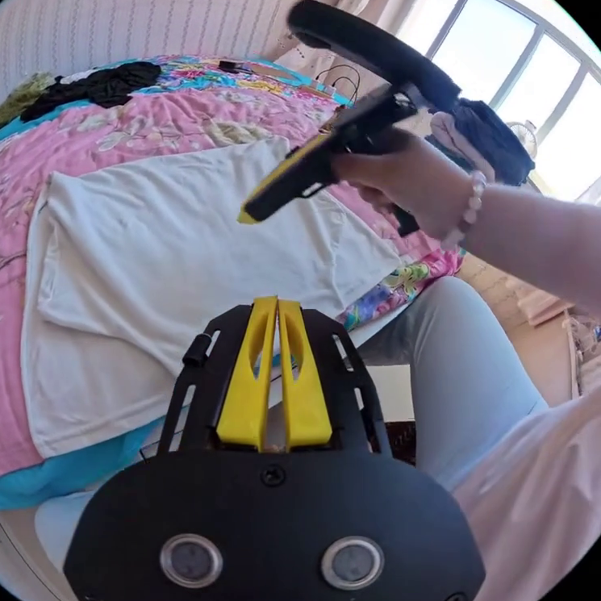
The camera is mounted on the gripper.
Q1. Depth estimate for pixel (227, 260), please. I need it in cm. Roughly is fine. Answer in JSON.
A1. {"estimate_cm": 29}

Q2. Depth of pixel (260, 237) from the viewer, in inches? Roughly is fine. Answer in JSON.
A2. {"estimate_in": 13}

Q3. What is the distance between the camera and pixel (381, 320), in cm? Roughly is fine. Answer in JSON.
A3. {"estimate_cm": 45}

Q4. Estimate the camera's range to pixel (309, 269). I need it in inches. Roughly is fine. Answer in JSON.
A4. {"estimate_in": 13}

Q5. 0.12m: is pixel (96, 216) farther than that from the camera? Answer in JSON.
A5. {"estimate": true}

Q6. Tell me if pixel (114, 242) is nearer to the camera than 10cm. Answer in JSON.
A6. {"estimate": false}

